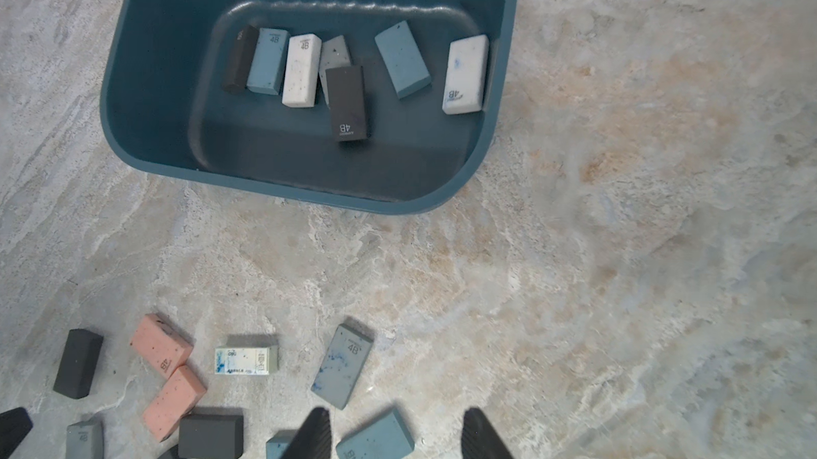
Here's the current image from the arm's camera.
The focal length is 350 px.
In the plane perpendicular to the gripper's axis, the tool must move to align with the white eraser at (470, 49) by 0.044 meters right and 0.087 meters up.
In the tool frame, the up-or-down offset from the tool line to the light-blue eraser at (265, 76) is 0.069 meters up.
Depth aside, aligning with the blue eraser at (395, 41) needs a move of 0.005 meters left and 0.091 meters up.
The camera is separated from the light-blue eraser at (265, 76) by 0.256 meters.
